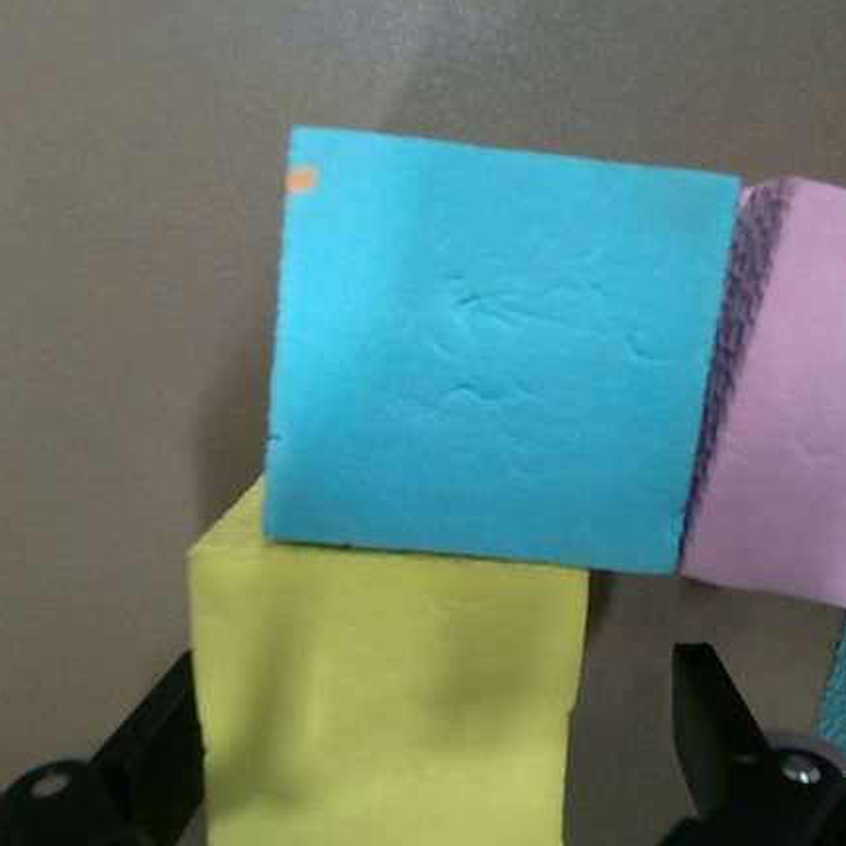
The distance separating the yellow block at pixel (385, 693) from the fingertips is 5.5 cm.
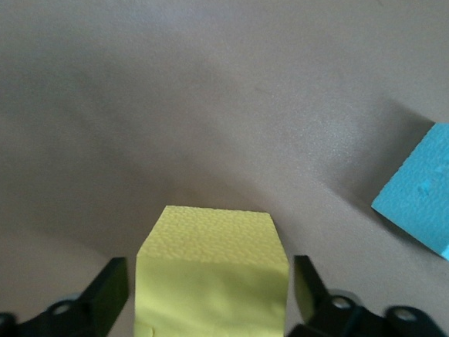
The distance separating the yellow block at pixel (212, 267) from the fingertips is 5.3 cm.
